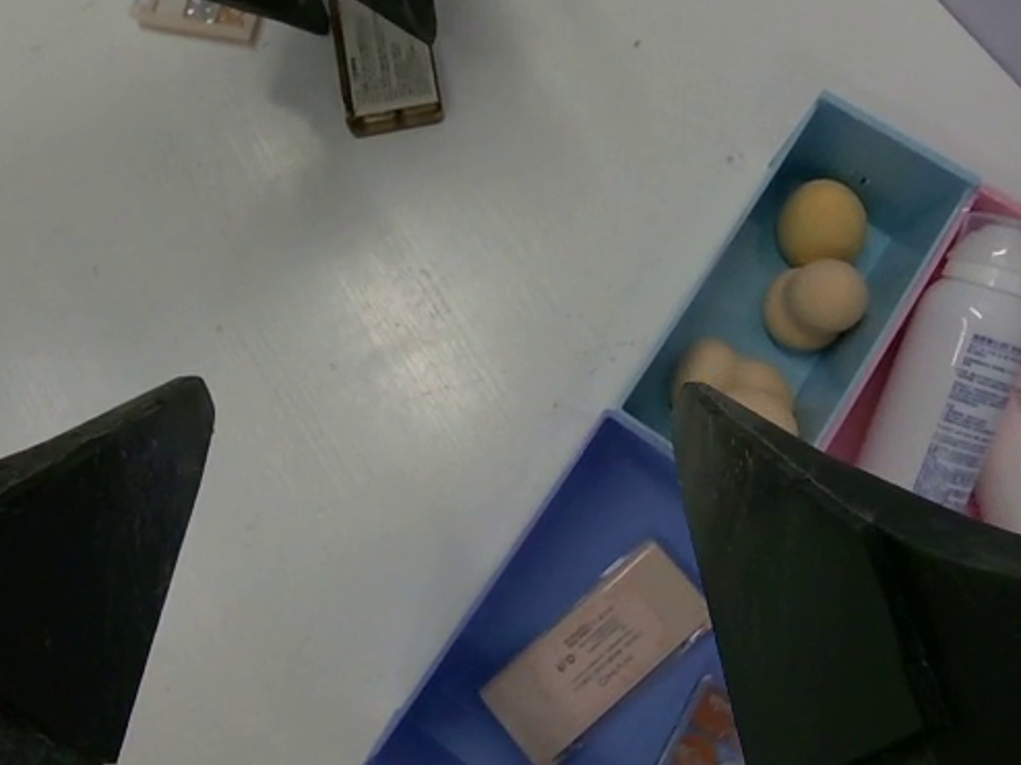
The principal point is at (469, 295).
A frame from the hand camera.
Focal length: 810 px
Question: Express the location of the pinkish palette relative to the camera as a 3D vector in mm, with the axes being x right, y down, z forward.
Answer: [58, 158, 356]

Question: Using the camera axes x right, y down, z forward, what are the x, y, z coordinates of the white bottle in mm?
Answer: [195, 28, 315]

